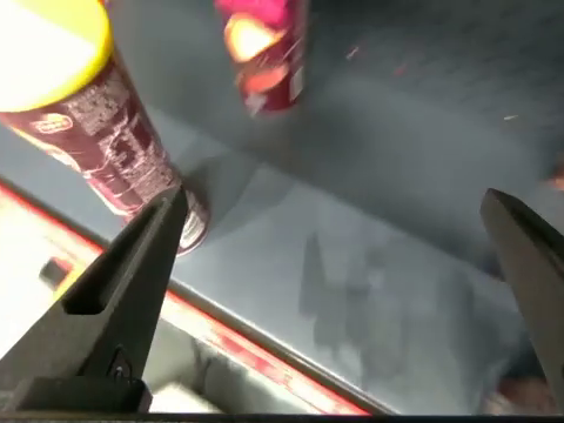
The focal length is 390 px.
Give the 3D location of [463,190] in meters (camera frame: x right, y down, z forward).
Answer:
(0.178, -0.020, 0.365)

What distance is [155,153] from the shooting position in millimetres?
234

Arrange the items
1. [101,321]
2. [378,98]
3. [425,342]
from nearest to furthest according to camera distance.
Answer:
1. [101,321]
2. [425,342]
3. [378,98]

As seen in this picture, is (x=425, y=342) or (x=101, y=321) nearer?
(x=101, y=321)

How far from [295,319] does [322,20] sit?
0.32m

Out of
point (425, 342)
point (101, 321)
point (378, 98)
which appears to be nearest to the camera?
point (101, 321)

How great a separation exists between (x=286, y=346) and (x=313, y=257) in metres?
0.08

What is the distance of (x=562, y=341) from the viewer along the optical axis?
8.1 cm

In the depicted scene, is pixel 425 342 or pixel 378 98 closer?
pixel 425 342

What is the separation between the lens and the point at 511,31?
0.32 metres

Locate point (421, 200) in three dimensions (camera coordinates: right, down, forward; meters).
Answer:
(0.135, -0.011, 0.364)

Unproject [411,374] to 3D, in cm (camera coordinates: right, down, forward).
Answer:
(10.5, 13.1, 30.2)

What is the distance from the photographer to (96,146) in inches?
7.53

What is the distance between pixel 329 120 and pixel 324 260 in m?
0.16

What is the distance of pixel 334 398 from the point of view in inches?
11.39

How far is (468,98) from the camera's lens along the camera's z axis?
0.40 metres

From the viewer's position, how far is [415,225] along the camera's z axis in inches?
13.94

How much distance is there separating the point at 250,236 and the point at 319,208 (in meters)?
0.07

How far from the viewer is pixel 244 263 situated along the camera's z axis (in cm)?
35.2

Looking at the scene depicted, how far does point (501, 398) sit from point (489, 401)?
0.02 m

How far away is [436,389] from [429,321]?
53 millimetres

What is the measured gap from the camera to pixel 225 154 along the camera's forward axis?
1.344 feet

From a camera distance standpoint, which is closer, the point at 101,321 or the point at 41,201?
the point at 101,321
